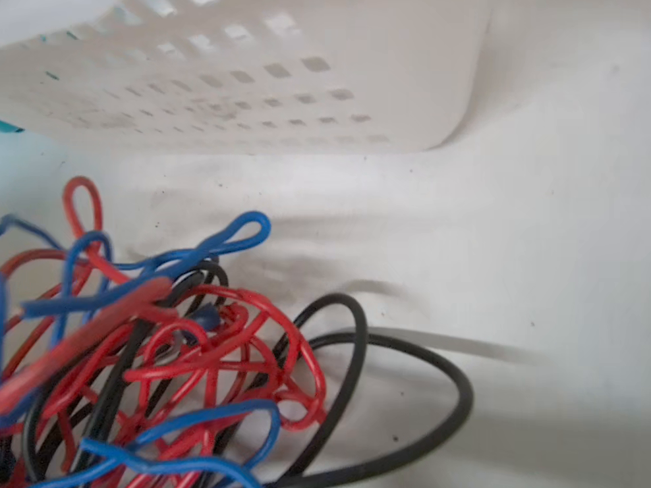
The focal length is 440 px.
the surface at column 20, row 424 z distance from camera (centimetres): 12.0
the surface at column 626, row 443 depth value (centimetres): 10.3
the surface at column 626, row 443 ↔ the surface at column 178, row 404 distance (centimetres): 11.2
the surface at column 82, row 162 observed depth (centimetres): 24.2
depth at the surface at column 368, row 422 (centimetres): 12.5
the surface at column 599, row 303 depth (centimetres): 11.6
the surface at column 198, row 96 z-depth (centimetres): 12.5
